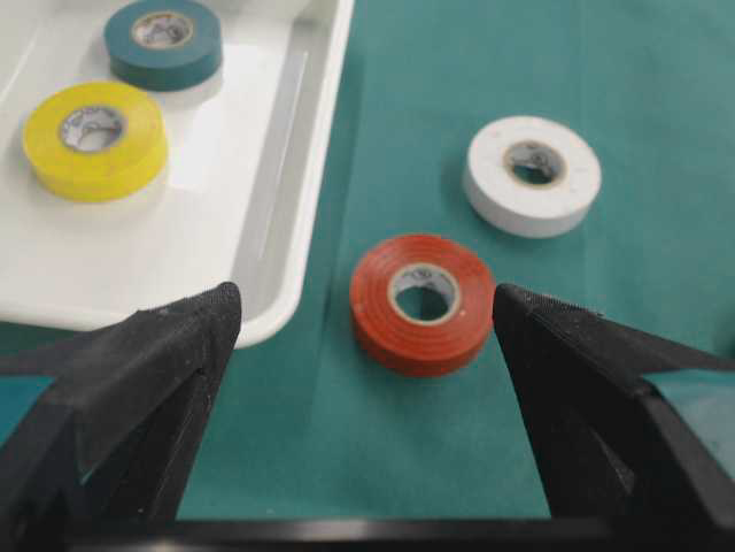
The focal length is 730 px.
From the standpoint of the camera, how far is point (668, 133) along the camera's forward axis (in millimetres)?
463

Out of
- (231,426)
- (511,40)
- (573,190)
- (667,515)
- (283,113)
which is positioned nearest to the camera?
(667,515)

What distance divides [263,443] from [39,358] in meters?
0.24

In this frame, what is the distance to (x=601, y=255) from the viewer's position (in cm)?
40.6

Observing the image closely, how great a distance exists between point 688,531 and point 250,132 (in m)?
0.38

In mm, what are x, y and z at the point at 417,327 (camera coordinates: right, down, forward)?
(29, 27, 351)

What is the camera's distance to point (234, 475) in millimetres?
326

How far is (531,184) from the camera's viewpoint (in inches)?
16.03

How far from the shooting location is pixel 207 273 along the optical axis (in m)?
0.38

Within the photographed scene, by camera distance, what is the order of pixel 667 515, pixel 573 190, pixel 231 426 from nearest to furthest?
pixel 667 515, pixel 231 426, pixel 573 190

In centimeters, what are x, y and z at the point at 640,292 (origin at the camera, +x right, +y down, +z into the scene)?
(15.4, 1.2, 39.5)

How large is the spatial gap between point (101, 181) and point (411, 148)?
7.02 inches

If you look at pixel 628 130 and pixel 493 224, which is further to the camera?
pixel 628 130

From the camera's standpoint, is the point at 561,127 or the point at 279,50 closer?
the point at 561,127

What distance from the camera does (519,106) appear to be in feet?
1.53

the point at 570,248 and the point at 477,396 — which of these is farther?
the point at 570,248

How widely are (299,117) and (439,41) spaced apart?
125mm

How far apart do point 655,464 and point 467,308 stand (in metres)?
0.27

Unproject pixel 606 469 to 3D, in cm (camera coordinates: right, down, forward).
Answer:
(4.4, 3.5, 12.7)

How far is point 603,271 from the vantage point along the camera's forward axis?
40.0 cm

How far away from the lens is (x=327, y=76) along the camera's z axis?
1.342ft

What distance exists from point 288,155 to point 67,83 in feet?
0.49

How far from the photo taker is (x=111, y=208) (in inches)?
15.67
